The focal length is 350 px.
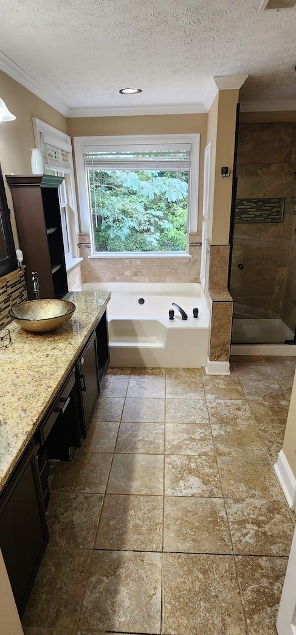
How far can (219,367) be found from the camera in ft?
10.9

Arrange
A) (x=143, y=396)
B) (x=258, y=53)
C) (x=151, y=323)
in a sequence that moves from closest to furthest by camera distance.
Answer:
(x=258, y=53) → (x=143, y=396) → (x=151, y=323)

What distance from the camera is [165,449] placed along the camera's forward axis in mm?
2325

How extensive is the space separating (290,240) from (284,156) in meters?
0.89

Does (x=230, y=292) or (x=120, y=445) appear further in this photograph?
(x=230, y=292)

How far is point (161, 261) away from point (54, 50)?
93.5 inches

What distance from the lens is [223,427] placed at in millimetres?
2533

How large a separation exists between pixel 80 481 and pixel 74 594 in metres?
0.64

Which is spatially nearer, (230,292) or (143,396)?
(143,396)

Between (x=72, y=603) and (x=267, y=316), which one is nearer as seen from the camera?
(x=72, y=603)

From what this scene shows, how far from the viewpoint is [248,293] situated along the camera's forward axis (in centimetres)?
423

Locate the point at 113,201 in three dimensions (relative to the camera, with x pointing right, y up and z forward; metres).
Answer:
(-0.41, 1.36, 4.25)

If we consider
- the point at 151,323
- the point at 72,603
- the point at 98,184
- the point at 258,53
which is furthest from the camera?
the point at 98,184

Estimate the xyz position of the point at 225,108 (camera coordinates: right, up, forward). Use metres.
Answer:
(0.62, 1.66, 2.91)

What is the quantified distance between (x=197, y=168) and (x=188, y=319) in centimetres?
172

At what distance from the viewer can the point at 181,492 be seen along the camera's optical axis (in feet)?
6.51

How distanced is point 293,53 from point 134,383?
2.67m

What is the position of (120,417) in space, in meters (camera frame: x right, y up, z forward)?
(-0.21, -0.77, 2.67)

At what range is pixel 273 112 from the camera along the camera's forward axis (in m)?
3.70

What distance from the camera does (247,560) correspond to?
1593mm

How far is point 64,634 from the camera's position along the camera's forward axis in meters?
1.33

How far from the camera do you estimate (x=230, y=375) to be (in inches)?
129

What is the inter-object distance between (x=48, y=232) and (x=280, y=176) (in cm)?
262
